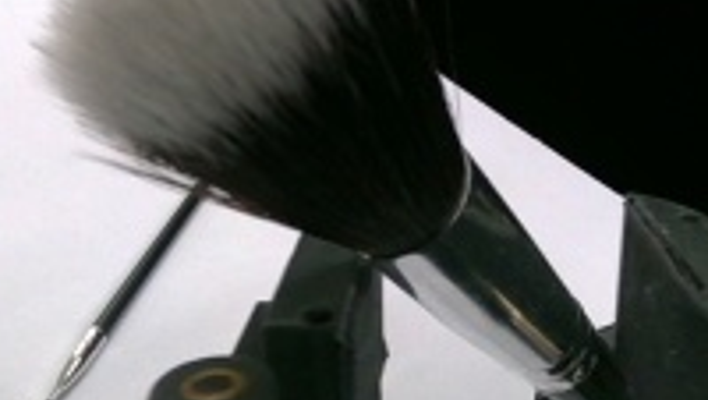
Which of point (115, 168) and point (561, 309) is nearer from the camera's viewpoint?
point (561, 309)

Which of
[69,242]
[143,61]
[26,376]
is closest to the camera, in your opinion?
[143,61]

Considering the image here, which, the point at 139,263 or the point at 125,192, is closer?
the point at 139,263

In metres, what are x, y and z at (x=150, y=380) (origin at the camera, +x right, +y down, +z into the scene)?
(-0.062, 0.055, 0.241)

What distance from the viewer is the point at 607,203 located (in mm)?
458

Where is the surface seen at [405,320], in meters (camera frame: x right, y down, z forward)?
(0.021, 0.048, 0.306)

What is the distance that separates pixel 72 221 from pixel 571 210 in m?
0.268

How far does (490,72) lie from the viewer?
3.916ft

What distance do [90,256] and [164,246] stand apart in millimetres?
26

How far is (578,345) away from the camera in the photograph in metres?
0.097

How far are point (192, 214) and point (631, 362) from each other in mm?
232

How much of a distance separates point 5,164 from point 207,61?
11.00 inches

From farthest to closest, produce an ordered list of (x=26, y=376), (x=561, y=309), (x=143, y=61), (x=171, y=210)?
(x=171, y=210)
(x=26, y=376)
(x=561, y=309)
(x=143, y=61)

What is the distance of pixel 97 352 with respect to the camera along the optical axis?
24.4 cm

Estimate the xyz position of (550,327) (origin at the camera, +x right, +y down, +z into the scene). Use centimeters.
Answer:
(2.3, 1.5, 8.9)

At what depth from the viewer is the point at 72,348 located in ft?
0.792

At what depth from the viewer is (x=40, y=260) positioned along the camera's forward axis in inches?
10.48

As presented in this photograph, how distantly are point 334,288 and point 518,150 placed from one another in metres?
0.410

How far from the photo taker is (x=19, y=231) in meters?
0.273

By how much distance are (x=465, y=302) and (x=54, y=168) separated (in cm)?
26.1

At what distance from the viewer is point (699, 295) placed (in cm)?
7.7

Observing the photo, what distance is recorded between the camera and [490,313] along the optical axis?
80mm

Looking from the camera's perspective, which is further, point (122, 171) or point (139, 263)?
point (122, 171)
